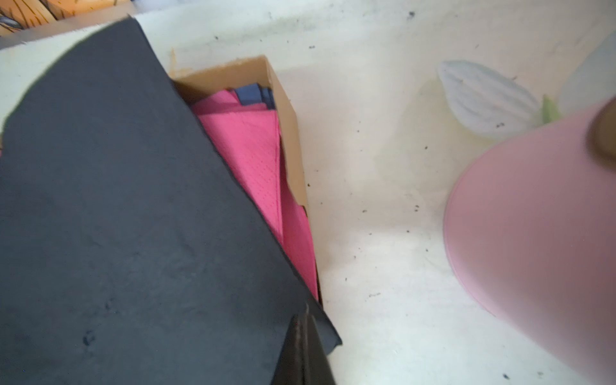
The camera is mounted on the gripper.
Teleop question: on the wrist feed, do I drive up or down to aim at the brown cardboard carrier?
As shown by the wrist cam, the gripper reaches the brown cardboard carrier in aim by moving up.
left or right to line up w/ the brown cardboard carrier?
With respect to the fingers, the brown cardboard carrier is located on the left.
Find the distance between the brown cardboard carrier and the camera. Roughly is fine.
Measured from the camera, the brown cardboard carrier is 10 cm away.
